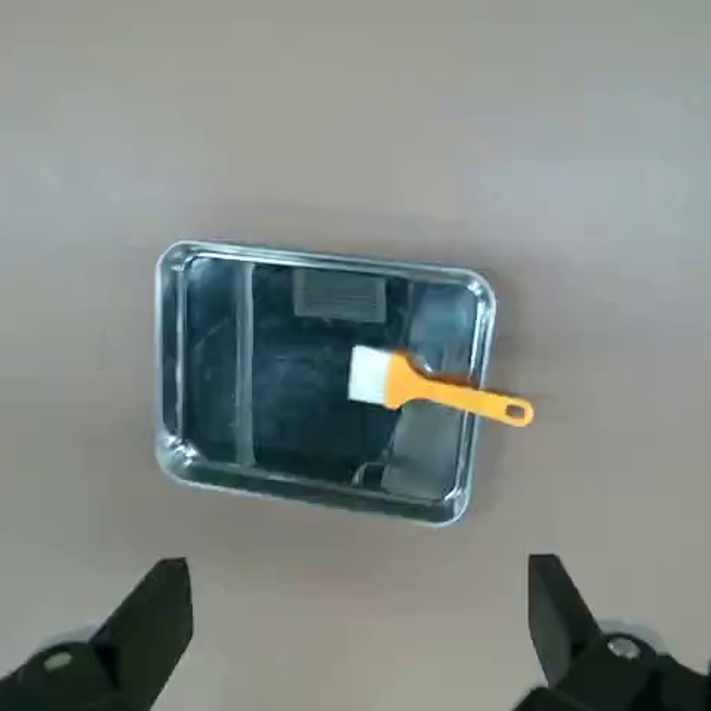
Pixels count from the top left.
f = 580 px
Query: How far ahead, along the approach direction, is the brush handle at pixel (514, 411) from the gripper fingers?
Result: Something like 28.9 centimetres.
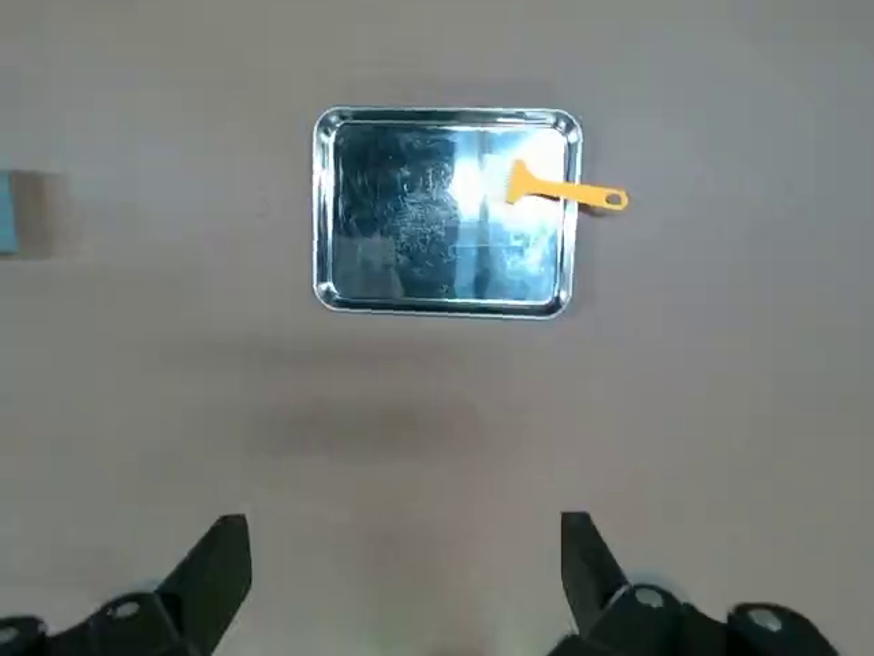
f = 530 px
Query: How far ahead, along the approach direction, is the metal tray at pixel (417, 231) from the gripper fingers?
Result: Something like 41.2 centimetres.
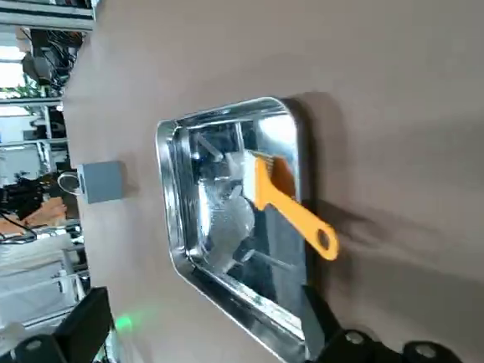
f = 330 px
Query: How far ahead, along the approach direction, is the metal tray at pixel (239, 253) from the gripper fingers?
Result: Something like 17.0 centimetres.
